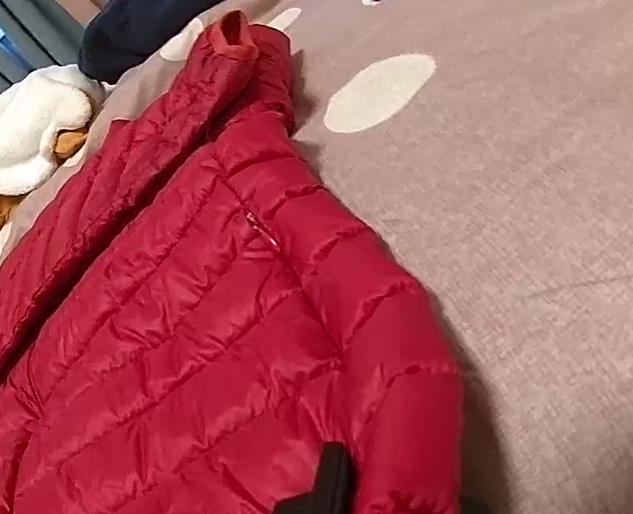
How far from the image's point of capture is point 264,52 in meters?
0.302

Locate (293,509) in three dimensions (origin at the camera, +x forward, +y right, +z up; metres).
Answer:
(0.086, -0.006, -0.048)

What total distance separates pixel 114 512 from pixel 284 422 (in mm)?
71

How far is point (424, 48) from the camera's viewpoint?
262 mm

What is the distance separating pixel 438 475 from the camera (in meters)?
0.087

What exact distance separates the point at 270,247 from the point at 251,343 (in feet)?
0.141

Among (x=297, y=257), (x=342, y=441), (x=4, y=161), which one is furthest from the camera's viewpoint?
(x=4, y=161)

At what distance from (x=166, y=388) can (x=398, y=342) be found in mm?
92

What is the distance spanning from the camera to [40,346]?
0.249 m

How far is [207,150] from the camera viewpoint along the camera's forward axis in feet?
0.786

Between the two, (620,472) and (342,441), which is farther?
(342,441)

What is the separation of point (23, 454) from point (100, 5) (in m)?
1.359

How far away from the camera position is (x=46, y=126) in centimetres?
62.0

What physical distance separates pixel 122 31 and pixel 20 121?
198mm

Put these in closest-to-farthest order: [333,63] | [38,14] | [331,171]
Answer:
[331,171] → [333,63] → [38,14]

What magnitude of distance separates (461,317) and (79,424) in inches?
6.05

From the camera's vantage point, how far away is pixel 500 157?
0.170 meters

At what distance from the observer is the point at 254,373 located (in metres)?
0.144

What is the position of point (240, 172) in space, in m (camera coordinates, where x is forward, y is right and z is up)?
(0.217, -0.034, 0.038)

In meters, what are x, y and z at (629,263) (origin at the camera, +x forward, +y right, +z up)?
(0.115, 0.084, 0.001)

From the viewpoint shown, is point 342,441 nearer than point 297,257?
Yes

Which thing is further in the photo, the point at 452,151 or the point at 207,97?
the point at 207,97

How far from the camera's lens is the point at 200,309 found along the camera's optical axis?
7.16 inches
